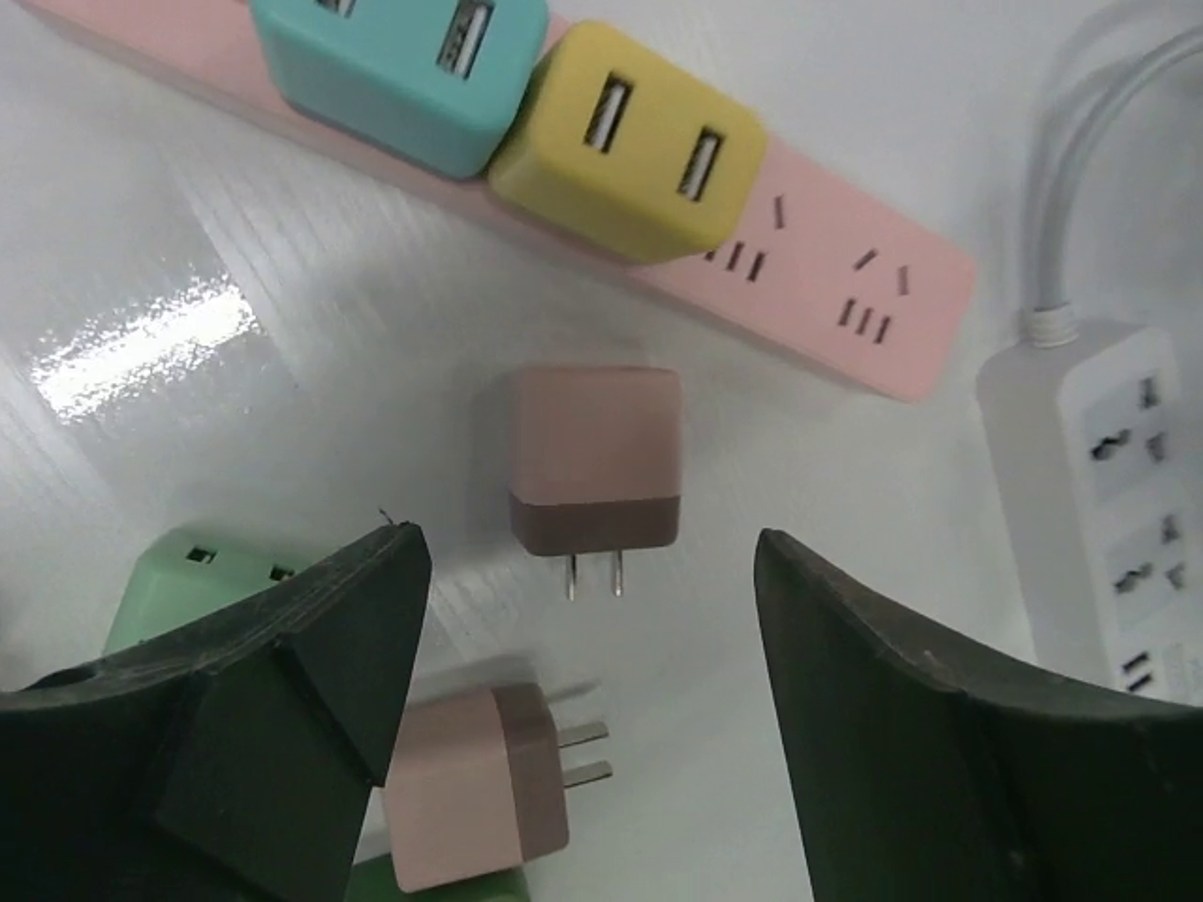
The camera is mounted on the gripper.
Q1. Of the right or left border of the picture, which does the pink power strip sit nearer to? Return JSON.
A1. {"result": "right"}

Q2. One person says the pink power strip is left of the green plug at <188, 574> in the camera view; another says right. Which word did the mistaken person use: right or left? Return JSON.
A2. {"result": "left"}

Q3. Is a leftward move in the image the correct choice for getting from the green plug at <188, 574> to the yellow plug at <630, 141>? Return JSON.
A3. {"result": "no"}

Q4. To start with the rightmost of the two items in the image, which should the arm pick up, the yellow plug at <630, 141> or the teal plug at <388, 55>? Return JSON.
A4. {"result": "the yellow plug"}

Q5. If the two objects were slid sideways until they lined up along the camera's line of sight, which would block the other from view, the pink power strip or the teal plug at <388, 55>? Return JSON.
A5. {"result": "the teal plug"}

